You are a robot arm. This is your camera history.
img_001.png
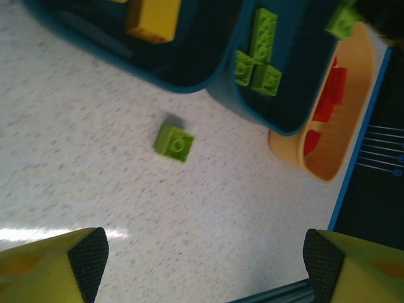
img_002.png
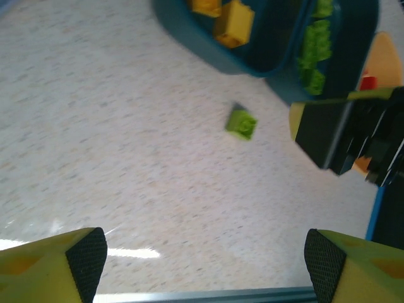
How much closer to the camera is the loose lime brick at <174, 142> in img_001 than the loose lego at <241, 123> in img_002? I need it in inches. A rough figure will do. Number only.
3
